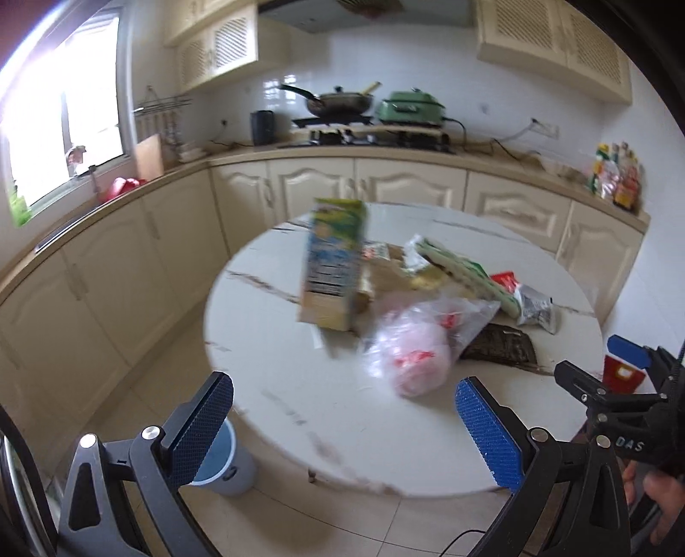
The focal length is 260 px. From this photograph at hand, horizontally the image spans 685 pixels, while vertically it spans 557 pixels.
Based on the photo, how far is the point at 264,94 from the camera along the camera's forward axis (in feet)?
4.329

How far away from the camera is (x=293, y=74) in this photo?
46.74 inches

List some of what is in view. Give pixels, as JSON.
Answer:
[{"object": "blue bin", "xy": [227, 462]}]

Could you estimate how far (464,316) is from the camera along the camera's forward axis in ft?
0.790

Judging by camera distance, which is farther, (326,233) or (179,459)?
(326,233)

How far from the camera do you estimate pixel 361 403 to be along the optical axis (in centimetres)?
22.2

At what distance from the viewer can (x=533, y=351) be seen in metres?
0.245

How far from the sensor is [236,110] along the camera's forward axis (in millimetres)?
1447

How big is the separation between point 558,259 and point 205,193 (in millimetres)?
1630

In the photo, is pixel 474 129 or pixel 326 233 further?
pixel 474 129

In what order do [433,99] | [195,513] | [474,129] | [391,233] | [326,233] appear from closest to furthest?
[326,233]
[391,233]
[195,513]
[433,99]
[474,129]

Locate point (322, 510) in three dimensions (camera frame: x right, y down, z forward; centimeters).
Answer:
(-6.2, 61.9, 64.3)

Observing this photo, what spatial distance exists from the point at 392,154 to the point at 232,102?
55.83 inches

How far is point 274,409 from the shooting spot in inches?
8.63

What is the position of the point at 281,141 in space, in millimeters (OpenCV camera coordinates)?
(-391, -1037, 1495)

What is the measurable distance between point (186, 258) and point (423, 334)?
1.336 metres

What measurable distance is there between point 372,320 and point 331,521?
69.8 centimetres

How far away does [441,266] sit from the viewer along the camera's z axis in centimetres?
30.0
